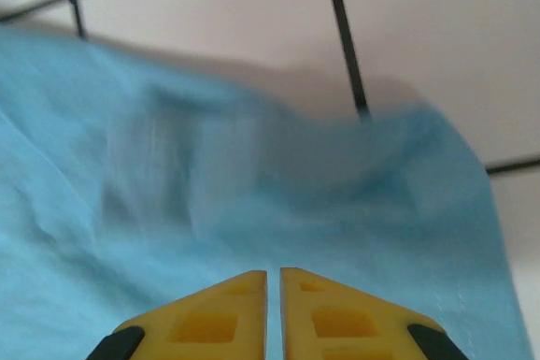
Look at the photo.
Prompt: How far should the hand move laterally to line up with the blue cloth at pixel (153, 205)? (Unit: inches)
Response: left by 1.7in

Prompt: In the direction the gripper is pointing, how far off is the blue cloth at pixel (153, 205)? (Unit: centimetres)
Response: 4.8cm

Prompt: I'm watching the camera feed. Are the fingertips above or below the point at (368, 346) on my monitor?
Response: above

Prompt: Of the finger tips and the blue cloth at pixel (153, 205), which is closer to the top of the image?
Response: the blue cloth at pixel (153, 205)

